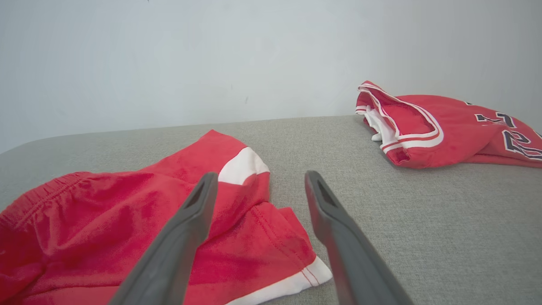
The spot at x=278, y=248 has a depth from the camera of 16 cm.
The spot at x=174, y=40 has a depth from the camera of 55 cm.
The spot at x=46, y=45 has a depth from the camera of 57 cm.
